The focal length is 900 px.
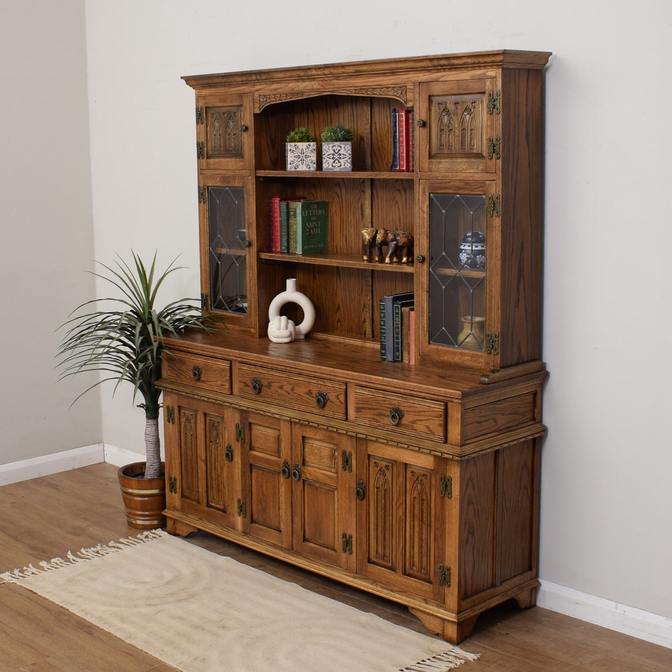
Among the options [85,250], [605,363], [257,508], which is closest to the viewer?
[605,363]

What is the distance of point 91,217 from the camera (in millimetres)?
5012

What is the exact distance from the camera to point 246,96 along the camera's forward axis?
369 cm

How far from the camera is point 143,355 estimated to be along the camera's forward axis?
393 cm

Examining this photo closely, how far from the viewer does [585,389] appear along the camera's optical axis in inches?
123

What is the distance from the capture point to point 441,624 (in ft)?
10.1

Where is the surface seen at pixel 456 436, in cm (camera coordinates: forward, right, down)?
(290, 39, 32)

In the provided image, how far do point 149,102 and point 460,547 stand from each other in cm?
282

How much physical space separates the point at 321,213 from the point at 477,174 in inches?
38.8

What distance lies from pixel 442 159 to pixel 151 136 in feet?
6.76

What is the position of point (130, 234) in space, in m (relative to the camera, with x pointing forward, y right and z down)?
(4.81, -1.10, -0.54)

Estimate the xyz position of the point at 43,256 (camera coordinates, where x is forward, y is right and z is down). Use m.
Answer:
(4.82, -1.57, -0.43)

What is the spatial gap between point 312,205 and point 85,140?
183 cm

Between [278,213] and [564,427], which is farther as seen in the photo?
[278,213]

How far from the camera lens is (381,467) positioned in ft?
10.4

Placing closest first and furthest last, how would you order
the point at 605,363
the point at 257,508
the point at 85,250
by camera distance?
the point at 605,363, the point at 257,508, the point at 85,250

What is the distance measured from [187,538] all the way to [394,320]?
4.80ft

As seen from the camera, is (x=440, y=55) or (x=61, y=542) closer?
(x=440, y=55)

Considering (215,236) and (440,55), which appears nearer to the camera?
(440,55)

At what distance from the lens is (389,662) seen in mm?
2914

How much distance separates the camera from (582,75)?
9.79ft

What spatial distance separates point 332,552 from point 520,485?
0.75m

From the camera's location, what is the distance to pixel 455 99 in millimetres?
2998
